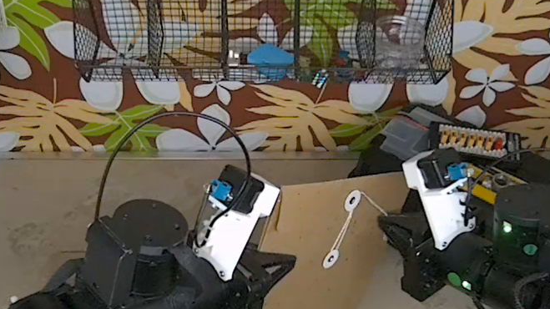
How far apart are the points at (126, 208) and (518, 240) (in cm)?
31.8
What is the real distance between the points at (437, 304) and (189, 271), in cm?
69.2
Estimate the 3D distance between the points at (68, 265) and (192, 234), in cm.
12.8
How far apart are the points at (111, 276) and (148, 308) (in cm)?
7.0
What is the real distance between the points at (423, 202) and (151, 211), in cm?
27.4
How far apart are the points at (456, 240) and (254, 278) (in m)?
0.213
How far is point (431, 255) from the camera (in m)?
0.598
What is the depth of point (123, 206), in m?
0.458
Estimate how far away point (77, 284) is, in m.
0.468
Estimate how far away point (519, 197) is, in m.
0.517
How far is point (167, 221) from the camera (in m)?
0.456
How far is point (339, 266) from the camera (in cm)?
67.4
